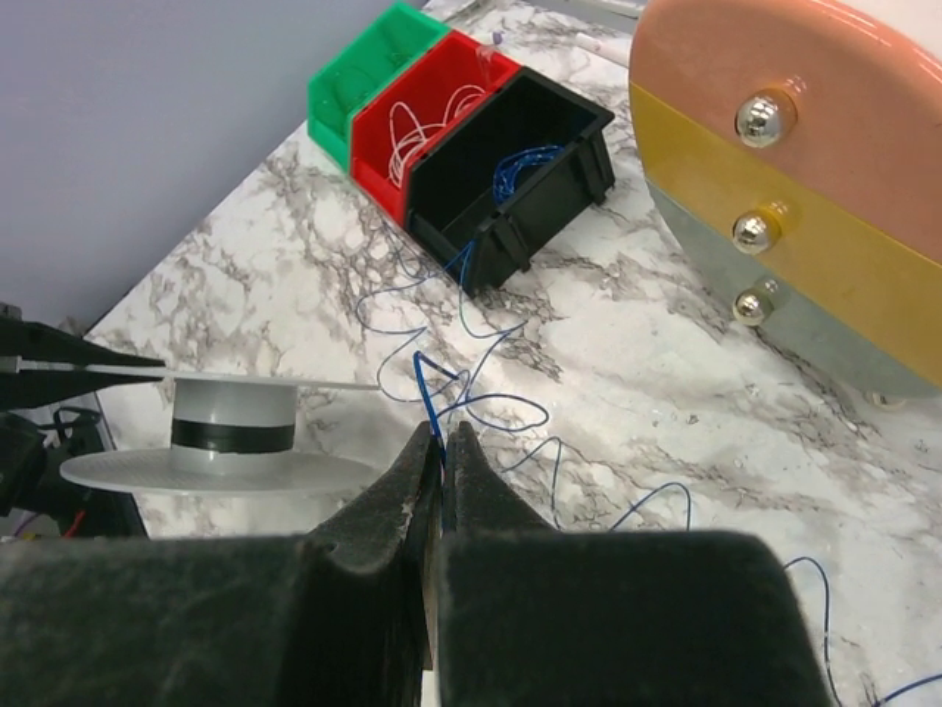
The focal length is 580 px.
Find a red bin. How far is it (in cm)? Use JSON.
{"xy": [459, 72], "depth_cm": 60.3}
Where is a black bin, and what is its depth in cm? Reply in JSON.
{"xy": [452, 209], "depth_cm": 56.4}
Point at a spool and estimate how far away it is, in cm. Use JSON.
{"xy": [230, 448], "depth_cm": 37.4}
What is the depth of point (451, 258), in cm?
50.9
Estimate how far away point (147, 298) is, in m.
0.738
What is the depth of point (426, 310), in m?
0.542
